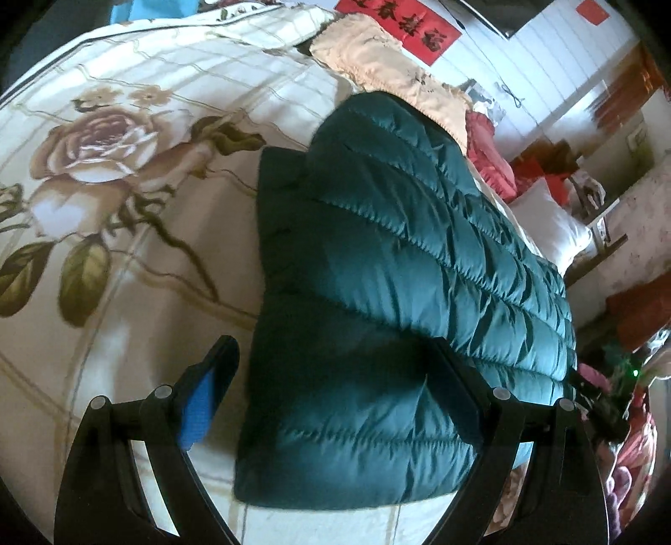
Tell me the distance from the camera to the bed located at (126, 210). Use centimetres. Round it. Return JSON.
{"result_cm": 13}
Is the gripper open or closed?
It is open.
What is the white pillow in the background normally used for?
Resting the head on
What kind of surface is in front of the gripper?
It is a bed covered with a cream sheet that has a flower pattern.
